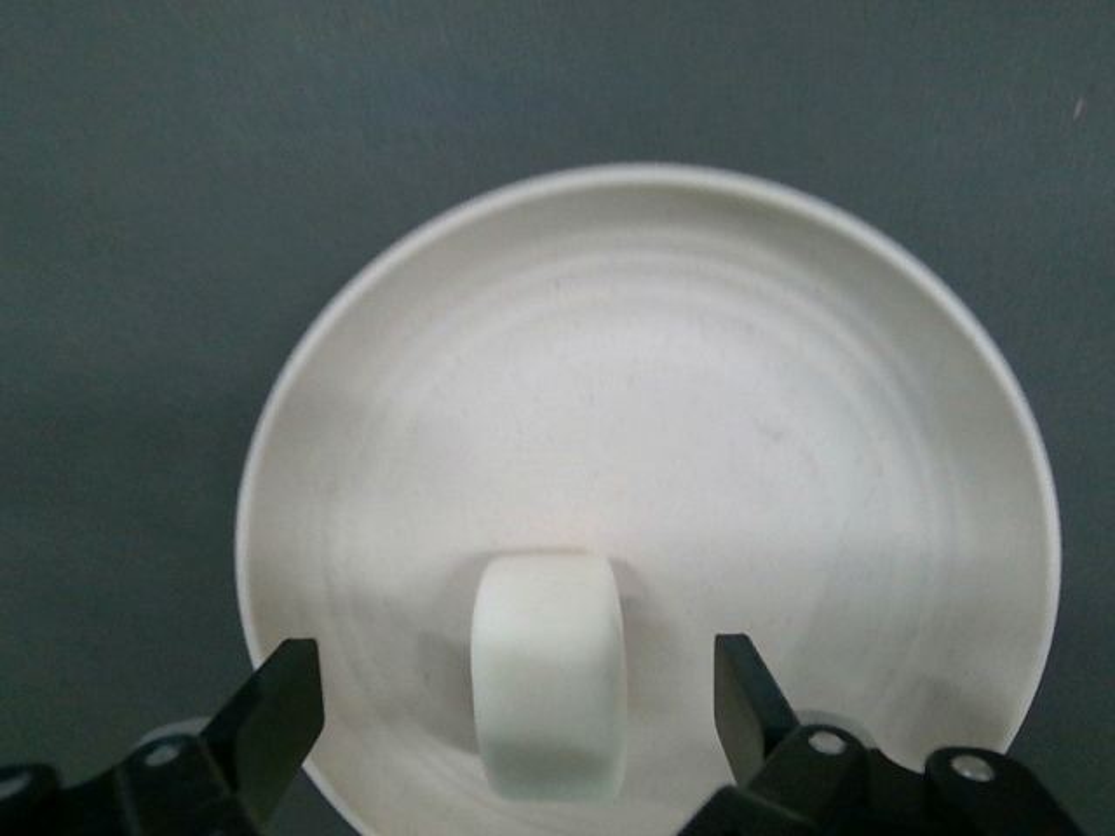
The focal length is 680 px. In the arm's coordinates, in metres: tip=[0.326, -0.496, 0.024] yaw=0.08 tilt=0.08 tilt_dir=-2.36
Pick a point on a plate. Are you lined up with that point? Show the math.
Plate: pixel (683, 373)
Where the gripper would land: (520, 680)
Gap right in the picture ≈ 0.042 m
Gap up in the picture ≈ 0.072 m
Picture right, in the arm's axes = (cos(yaw), sin(yaw)) = (cos(0.08), sin(0.08)) = (0.997, 0.080)
Picture up, in the arm's axes = (-sin(yaw), cos(yaw)) = (-0.080, 0.997)
Move = gap right × picture right + gap up × picture up = 0.042 × (0.997, 0.080) + 0.072 × (-0.080, 0.997) = (0.036, 0.075) m
Target = tip + move = (0.326, -0.496) + (0.036, 0.075) = (0.362, -0.421) m
Distance to move = √(0.036² + 0.075²) = 0.083 m
Lined up (within 0.02 m)? 0.083 ≥ 0.02, so no
